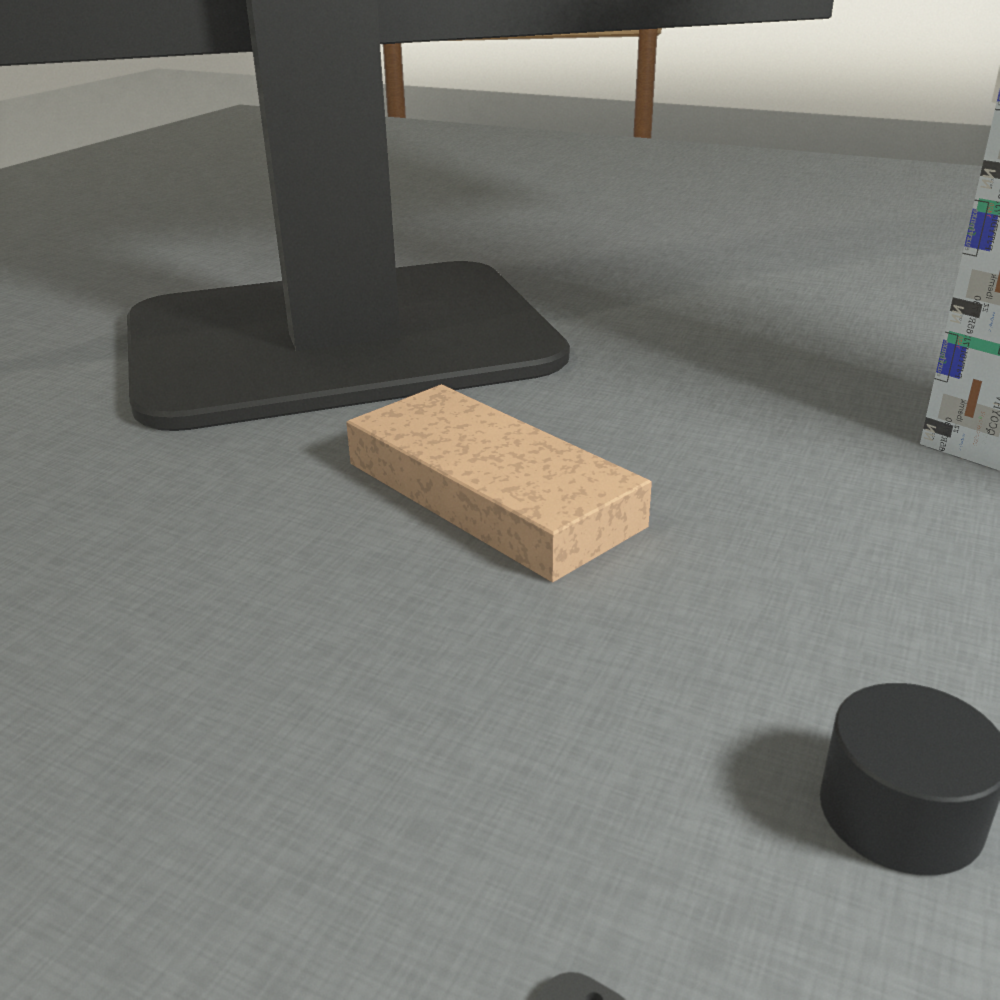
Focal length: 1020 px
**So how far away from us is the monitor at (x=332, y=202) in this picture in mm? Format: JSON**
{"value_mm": 490}

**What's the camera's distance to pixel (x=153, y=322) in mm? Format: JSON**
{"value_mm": 559}

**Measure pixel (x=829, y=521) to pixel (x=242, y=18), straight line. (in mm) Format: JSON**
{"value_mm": 342}

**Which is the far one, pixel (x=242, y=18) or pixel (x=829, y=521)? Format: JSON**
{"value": "pixel (x=242, y=18)"}

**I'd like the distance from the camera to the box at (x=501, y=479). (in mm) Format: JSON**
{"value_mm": 382}

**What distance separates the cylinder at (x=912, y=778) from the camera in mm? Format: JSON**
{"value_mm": 244}

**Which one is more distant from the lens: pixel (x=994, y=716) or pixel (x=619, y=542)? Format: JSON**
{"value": "pixel (x=619, y=542)"}

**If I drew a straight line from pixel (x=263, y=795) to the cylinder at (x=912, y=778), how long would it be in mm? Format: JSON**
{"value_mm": 168}

